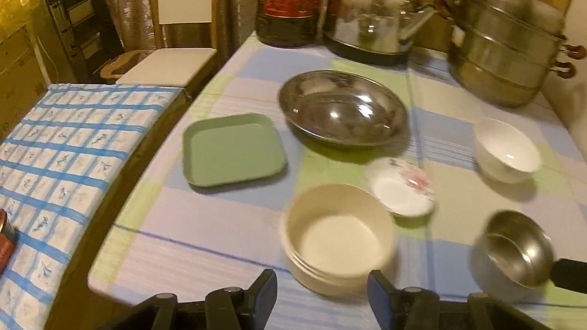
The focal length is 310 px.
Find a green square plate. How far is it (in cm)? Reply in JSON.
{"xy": [235, 148], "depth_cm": 42.4}
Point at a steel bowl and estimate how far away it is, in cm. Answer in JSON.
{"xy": [338, 108], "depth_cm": 51.3}
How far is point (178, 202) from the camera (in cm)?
35.8
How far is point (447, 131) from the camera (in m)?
0.518
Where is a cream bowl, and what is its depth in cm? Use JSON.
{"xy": [510, 167], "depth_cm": 37.7}
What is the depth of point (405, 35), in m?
0.589
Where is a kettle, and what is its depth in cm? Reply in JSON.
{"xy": [375, 14], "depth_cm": 57.6}
